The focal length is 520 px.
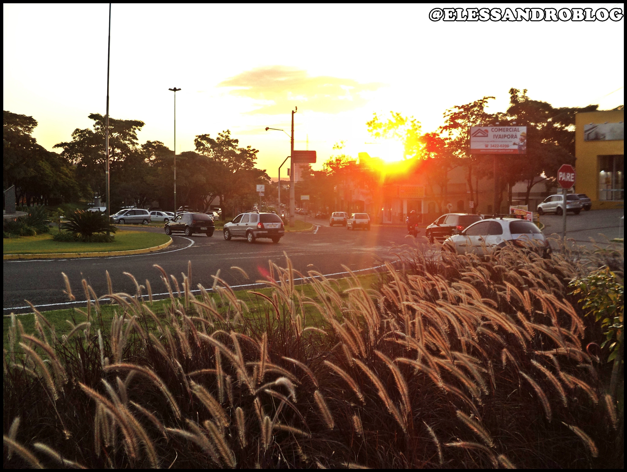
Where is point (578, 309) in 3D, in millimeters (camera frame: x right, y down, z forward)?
(3061, 844, 6020)

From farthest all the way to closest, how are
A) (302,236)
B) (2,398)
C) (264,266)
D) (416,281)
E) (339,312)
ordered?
(302,236) > (264,266) > (339,312) > (416,281) > (2,398)

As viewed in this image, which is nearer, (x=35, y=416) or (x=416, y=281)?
(x=35, y=416)

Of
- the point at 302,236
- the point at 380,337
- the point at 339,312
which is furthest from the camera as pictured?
the point at 302,236

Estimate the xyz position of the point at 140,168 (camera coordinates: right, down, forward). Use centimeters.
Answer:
(-2445, -947, 7369)

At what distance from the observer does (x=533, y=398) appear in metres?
3.33

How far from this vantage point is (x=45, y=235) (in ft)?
93.4

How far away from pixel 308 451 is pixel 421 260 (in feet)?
19.7

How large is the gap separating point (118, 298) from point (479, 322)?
2.45 m

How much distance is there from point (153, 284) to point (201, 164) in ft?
218

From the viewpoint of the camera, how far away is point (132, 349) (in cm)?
398

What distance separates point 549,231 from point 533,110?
2296 centimetres

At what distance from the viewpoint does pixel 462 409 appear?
3074mm

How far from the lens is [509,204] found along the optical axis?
62062mm

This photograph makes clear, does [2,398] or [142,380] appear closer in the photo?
[2,398]

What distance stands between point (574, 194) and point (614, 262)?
4653cm

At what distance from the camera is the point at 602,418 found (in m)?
2.92

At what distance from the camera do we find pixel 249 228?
29.5 meters

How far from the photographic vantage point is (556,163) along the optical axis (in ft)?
175

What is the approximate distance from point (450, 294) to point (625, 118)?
2.41 meters

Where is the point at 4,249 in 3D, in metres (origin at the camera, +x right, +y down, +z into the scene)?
(-11.98, 0.51, 20.22)

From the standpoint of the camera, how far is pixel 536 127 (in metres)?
54.8

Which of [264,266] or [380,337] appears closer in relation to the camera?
[380,337]
